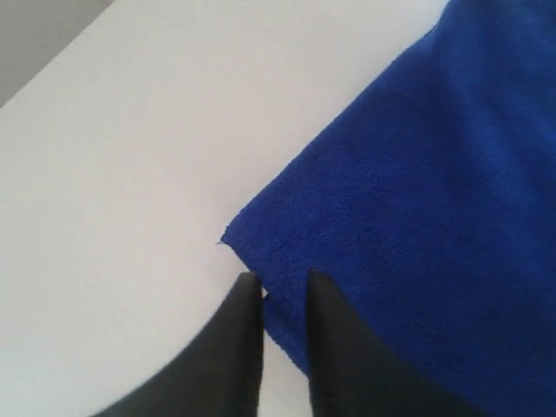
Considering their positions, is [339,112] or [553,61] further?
[339,112]

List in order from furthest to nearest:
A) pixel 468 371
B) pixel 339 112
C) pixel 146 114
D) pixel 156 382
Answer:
pixel 146 114 > pixel 339 112 > pixel 468 371 > pixel 156 382

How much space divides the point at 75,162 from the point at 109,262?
0.098 meters

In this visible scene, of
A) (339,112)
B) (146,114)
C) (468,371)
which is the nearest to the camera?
(468,371)

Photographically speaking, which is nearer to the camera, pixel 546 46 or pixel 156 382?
pixel 156 382

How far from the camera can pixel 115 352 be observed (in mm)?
239

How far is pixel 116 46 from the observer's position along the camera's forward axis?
0.371 meters

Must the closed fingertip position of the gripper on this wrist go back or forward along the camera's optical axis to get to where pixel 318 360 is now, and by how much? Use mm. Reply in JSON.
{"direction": "back", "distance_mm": 30}

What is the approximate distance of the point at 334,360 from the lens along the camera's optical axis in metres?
0.075

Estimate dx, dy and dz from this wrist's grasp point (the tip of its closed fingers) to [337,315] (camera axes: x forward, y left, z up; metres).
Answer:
(-0.029, -0.011, 0.005)

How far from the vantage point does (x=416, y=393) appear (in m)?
0.064

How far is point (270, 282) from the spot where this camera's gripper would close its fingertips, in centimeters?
8.3

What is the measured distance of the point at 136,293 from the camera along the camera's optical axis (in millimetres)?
252

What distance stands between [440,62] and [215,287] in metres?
0.166

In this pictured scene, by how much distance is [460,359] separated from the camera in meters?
0.165

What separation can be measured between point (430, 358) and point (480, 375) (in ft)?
0.059

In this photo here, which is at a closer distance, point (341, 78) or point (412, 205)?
point (412, 205)

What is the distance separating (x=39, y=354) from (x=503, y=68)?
0.300 metres

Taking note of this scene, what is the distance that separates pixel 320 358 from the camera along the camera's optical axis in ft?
0.285

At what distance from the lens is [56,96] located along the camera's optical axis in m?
0.372

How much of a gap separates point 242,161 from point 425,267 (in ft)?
0.424

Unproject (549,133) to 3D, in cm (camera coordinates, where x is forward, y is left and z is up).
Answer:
(18.9, -12.0, 2.5)

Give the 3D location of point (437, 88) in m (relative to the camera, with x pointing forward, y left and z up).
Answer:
(0.212, -0.079, 0.050)

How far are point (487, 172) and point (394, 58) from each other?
9.8 centimetres

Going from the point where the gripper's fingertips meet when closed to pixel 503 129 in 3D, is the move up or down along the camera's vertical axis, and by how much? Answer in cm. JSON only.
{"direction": "up", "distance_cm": 5.9}

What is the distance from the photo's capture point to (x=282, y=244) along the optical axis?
20.8 cm

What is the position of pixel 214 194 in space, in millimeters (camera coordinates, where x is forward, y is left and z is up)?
(263, 38, -3)
